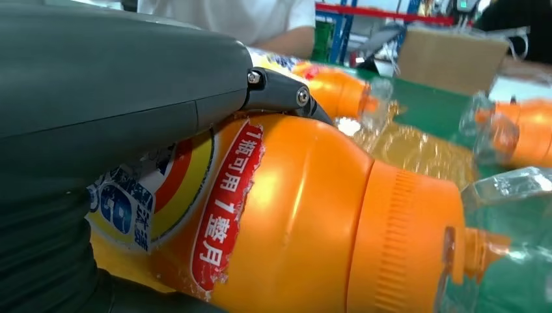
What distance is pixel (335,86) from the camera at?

Roughly 35.3 cm from the viewpoint.

